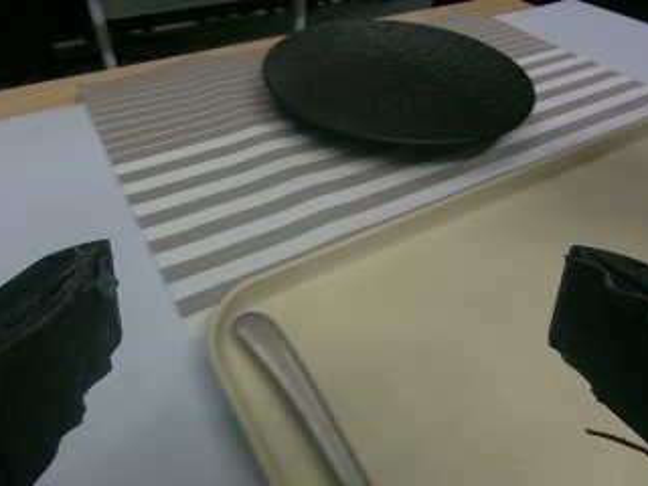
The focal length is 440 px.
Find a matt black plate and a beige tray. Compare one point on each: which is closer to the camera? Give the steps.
Matt black plate: at (389, 82), depth ≈ 36.4 cm
Beige tray: at (412, 310), depth ≈ 21.0 cm
Compare the depths: 21.0 < 36.4
Closer: beige tray
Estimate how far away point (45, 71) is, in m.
1.495
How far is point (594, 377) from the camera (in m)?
0.079
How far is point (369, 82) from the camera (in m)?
0.362
